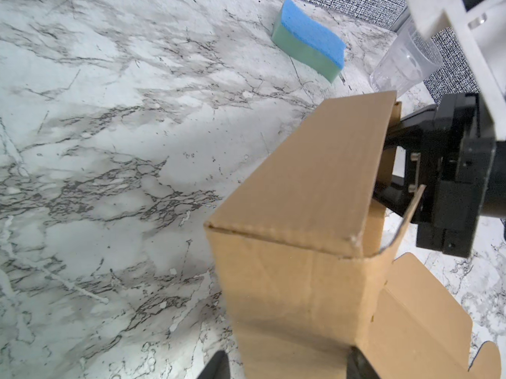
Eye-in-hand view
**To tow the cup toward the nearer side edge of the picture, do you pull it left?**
No

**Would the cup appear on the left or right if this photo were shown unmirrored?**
Right

